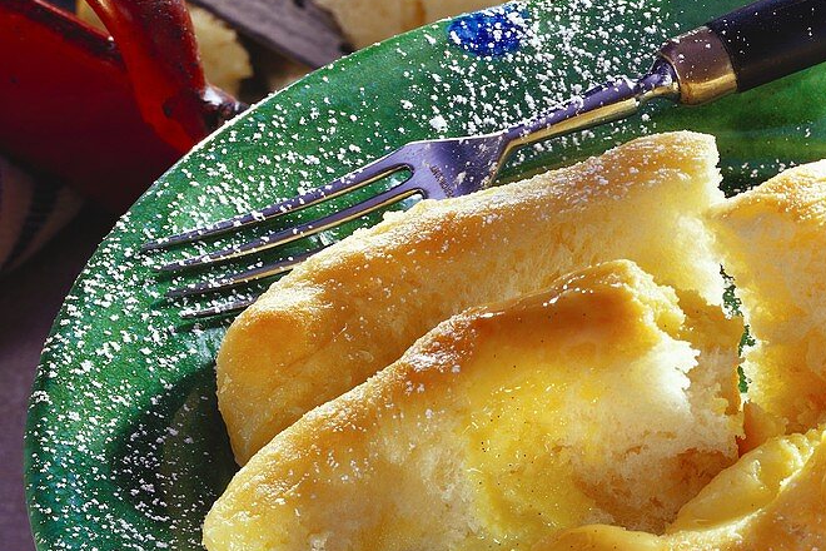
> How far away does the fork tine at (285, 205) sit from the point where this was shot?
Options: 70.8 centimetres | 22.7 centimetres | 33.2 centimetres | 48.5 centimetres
48.5 centimetres
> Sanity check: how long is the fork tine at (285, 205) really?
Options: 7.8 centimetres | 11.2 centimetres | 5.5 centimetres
5.5 centimetres
